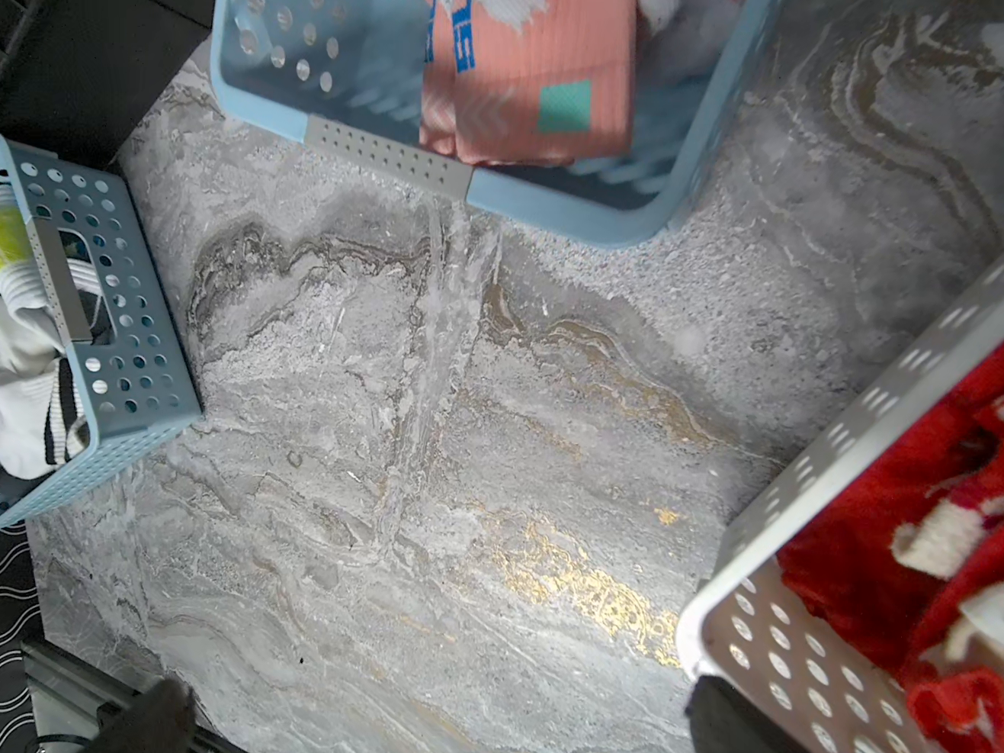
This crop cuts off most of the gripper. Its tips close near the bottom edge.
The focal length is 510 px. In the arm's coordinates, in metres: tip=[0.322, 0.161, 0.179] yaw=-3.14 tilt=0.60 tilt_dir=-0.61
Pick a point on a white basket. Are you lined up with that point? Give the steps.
White basket: pixel (750, 635)
Spot straight below the gripper: (625, 489)
Error right in the image ≈ 0.052 m
Error up in the image ≈ -0.028 m
Image right, in the arm's axes = (cos(yaw), sin(yaw)) = (cos(-3.14), sin(-3.14)) = (-1.000, -0.002)
Image up, in the arm's axes = (-sin(yaw), cos(yaw)) = (0.002, -1.000)
Move = error right × image right + error up × image up = 0.052 × (-1.000, -0.002) + (-0.028) × (0.002, -1.000) = (-0.052, 0.028) m
New position = tip + move = (0.322, 0.161) + (-0.052, 0.028) = (0.270, 0.189) m
Length of the move = √((-0.052)² + 0.028²) = 0.059 m
Lined up (within 0.02 m)? 0.059 ≥ 0.02, so no
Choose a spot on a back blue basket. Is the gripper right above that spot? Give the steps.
Back blue basket: pixel (140, 403)
Spot straight below the gripper: (625, 489)
Error right in the image ≈ -0.318 m
Error up in the image ≈ 0.024 m
Image right, in the arm's axes = (cos(yaw), sin(yaw)) = (cos(-3.14), sin(-3.14)) = (-1.000, -0.002)
Image up, in the arm's axes = (-sin(yaw), cos(yaw)) = (0.002, -1.000)
Move = error right × image right + error up × image up = -0.318 × (-1.000, -0.002) + 0.024 × (0.002, -1.000) = (0.318, -0.023) m
New position = tip + move = (0.322, 0.161) + (0.318, -0.023) = (0.640, 0.138) m
Length of the move = √(0.318² + (-0.023)²) = 0.319 m
Lined up (within 0.02 m)? 0.319 ≥ 0.02, so no
